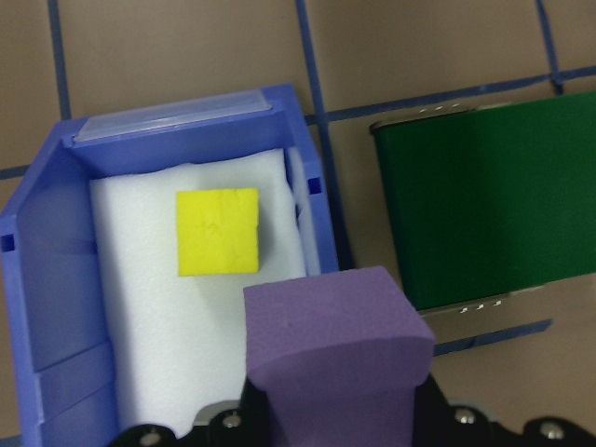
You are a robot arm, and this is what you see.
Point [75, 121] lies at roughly 35.8 cm from the camera.
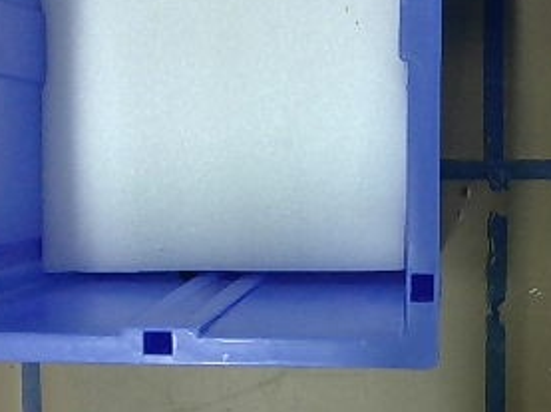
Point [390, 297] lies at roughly 39.6 cm from the camera.
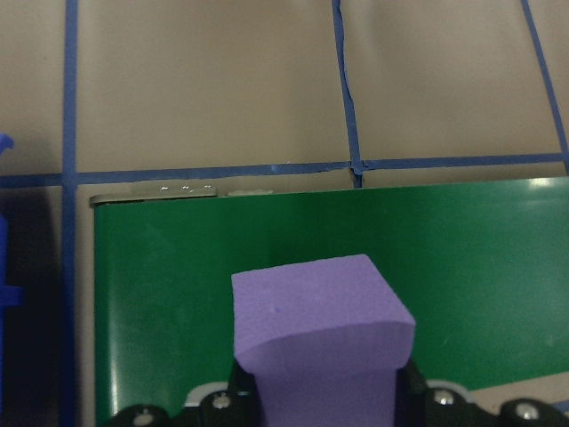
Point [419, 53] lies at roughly 40.4 cm from the camera.
